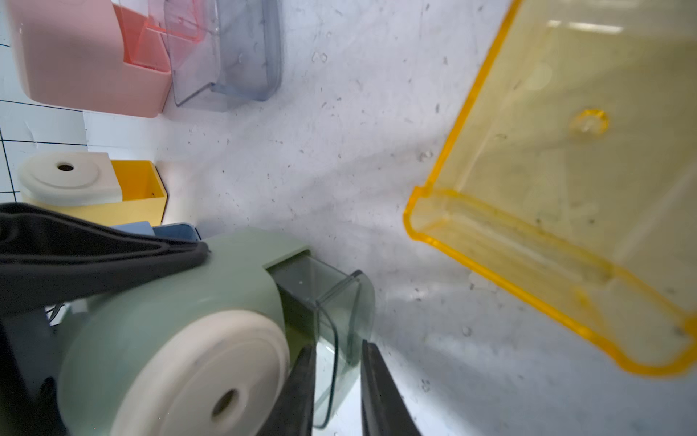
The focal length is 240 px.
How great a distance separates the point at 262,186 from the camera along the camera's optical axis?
143 mm

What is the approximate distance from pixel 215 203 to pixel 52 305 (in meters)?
0.118

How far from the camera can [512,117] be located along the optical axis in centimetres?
6.9

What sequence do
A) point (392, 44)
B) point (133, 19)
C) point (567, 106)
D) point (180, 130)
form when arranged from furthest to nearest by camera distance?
point (180, 130) → point (133, 19) → point (392, 44) → point (567, 106)

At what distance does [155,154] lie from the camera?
238 mm

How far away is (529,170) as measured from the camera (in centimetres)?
6.9

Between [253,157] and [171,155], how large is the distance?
12.3 centimetres

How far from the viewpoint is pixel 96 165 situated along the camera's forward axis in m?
0.195

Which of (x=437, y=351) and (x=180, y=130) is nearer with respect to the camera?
(x=437, y=351)

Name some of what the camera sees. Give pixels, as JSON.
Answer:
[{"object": "clear tray", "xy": [331, 291]}, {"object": "green sharpener", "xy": [180, 302]}]

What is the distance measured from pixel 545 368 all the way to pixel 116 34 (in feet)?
0.872

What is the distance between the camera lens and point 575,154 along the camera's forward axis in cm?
6.3

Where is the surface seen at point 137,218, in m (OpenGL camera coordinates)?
(-0.183, 0.000, -0.223)

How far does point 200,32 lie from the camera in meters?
0.161

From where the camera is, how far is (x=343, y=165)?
0.107 m

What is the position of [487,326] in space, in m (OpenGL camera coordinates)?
(0.050, -0.034, -0.081)

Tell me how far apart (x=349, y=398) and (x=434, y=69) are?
0.141m

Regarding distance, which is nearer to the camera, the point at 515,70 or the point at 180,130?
the point at 515,70
